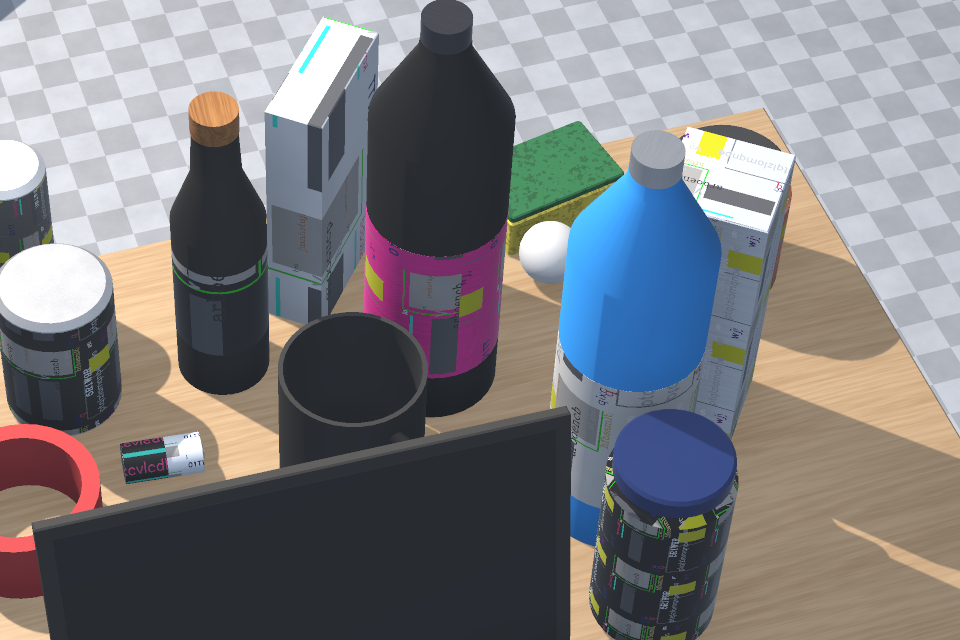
distance from camera to the point at (749, 355) (feet) = 5
the can at (59, 338) observed depth (feet) = 5
depth of the point at (236, 90) (feet) = 10
